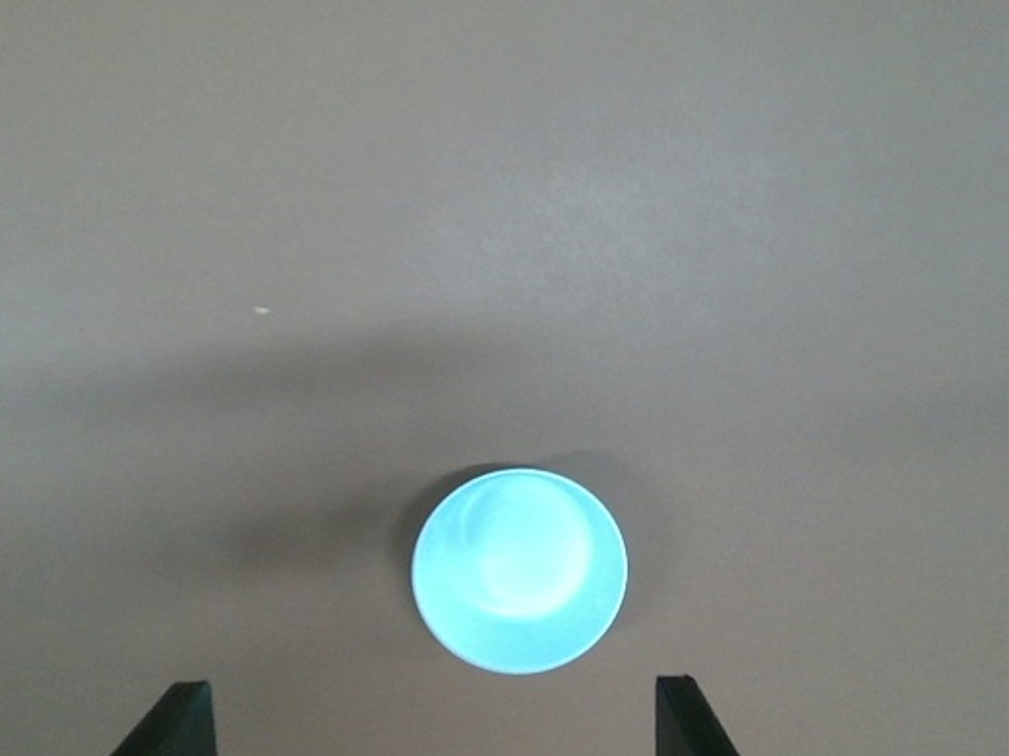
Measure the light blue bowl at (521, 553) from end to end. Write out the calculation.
Actual size ≈ 12.3 cm
Edge pixels: (445, 645), (595, 496)
Apparent size = √((595 − 445)² + (645 − 496)²) = 211 px
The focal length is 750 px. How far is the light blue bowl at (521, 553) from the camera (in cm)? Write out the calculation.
Depth = focal length × actual size ÷ apparent size = 750 × 12.3 ÷ 211 = 43.7 cm
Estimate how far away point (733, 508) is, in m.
0.46
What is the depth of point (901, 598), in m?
0.47
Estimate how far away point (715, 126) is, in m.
0.43
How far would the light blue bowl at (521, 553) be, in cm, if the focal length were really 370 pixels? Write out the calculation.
Depth = focal length × actual size ÷ apparent size = 370 × 12.3 ÷ 211 = 21.6 cm
